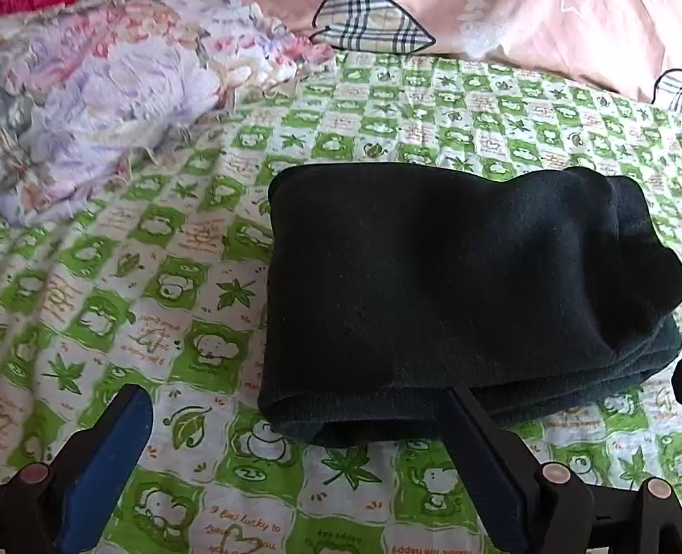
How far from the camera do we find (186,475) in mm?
158

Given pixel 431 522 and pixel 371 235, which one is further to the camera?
pixel 371 235

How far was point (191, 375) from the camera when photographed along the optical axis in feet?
0.656

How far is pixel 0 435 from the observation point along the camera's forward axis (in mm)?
150

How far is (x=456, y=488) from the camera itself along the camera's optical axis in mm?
161

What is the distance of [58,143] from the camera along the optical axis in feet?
0.969

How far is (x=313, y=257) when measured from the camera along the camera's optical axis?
181 millimetres

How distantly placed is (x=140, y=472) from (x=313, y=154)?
0.297 metres

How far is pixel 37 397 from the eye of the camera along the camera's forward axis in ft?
0.531

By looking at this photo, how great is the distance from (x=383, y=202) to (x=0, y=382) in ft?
0.806

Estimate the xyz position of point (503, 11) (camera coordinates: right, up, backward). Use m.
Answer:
(0.233, 0.358, -0.437)

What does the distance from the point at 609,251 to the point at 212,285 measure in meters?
0.245

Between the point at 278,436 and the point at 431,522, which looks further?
the point at 278,436

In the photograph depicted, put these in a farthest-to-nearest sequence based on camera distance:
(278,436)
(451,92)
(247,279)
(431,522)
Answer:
(451,92), (247,279), (278,436), (431,522)

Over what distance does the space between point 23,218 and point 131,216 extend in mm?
112

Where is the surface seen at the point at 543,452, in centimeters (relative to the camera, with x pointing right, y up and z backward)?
(10.4, -8.7, -17.4)

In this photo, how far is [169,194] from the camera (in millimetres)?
318
